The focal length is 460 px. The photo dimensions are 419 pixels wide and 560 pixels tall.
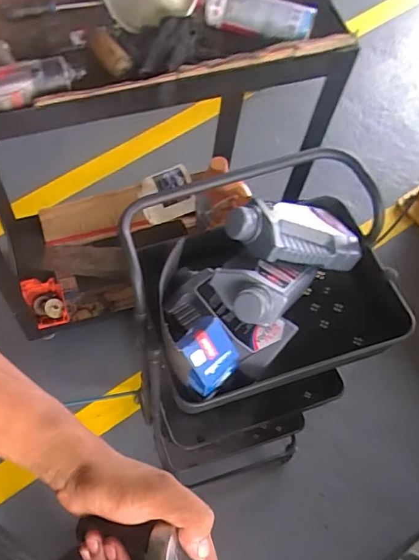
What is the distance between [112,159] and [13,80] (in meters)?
1.079

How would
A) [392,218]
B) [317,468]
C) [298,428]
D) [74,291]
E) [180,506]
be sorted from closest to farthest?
[180,506], [298,428], [317,468], [74,291], [392,218]

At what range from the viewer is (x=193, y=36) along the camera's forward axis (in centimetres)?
93.2

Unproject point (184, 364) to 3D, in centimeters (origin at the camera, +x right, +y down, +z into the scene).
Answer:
(-3.7, 12.3, 64.9)

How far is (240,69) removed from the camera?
91.5 centimetres

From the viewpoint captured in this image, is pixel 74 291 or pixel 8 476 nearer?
pixel 8 476

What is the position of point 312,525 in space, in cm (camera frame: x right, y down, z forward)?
(29.1, 69.2, 124.4)

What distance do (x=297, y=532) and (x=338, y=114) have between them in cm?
145.3

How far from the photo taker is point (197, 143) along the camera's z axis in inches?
77.32

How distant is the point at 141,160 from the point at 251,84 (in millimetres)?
1018

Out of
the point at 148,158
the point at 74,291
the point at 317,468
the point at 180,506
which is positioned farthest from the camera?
the point at 148,158

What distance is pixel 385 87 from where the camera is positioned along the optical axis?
6.759ft

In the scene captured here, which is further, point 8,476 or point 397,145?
point 397,145

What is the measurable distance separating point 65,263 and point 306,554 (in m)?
1.102

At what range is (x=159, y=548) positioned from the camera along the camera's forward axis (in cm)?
27.6

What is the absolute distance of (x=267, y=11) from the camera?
0.940 m

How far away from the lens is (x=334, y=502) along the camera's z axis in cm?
128.4

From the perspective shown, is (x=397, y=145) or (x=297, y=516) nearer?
(x=297, y=516)

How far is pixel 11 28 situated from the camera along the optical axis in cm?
99.4

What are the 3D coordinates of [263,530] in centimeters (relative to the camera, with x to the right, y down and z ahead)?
(15.6, 71.4, 123.9)

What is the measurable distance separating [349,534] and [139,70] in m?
1.214

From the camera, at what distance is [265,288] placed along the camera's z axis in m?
0.683

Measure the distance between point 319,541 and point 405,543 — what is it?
0.214 meters
